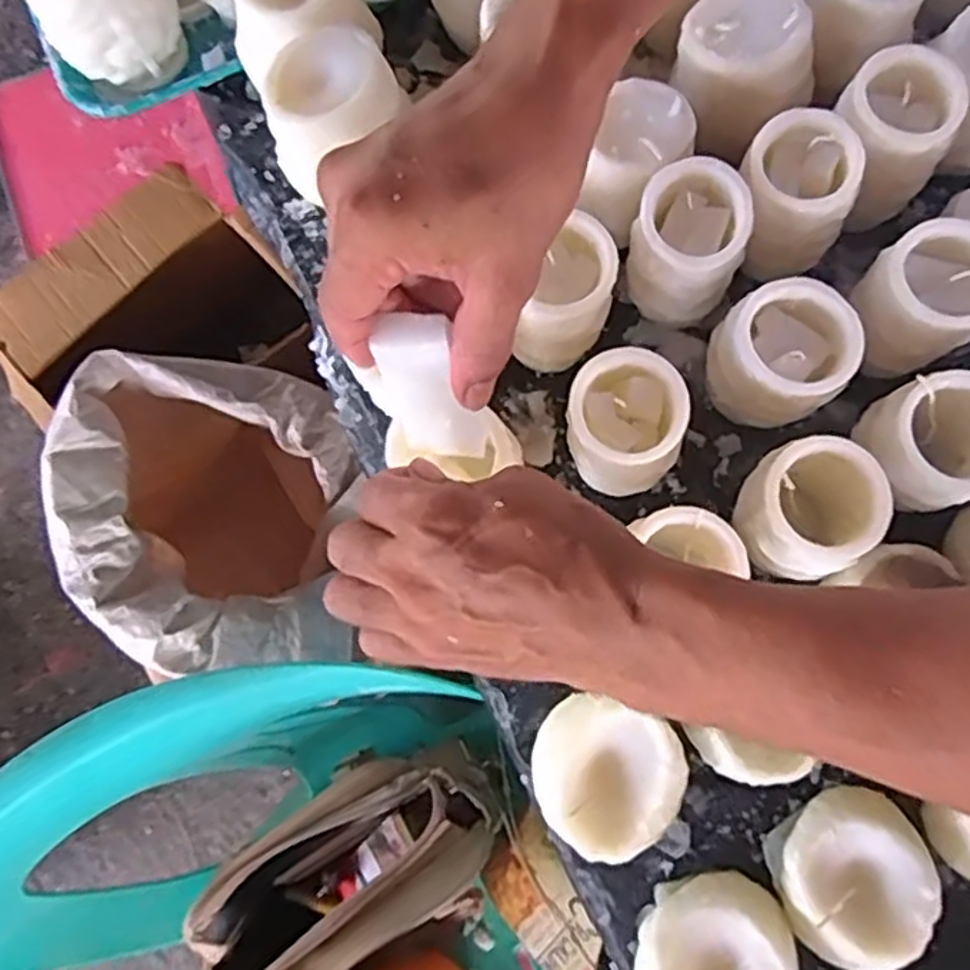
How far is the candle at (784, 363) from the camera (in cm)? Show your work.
Edges: (706, 351), (864, 351)
Real span ≈ 8.8 cm
Span in pixels = 864 − 706 = 158 px
Focal length ≈ 820 px
Depth = focal length × real span ÷ span in pixels = 820 × 8.8 ÷ 158 = 45.7 cm
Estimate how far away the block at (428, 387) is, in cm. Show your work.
Edges: (394, 311), (459, 455)
Real span ≈ 7.0 cm
Span in pixels = √((459 − 394)² + (455 − 311)²) = 158 px
Depth = focal length × real span ÷ span in pixels = 820 × 7.0 ÷ 158 = 36.3 cm
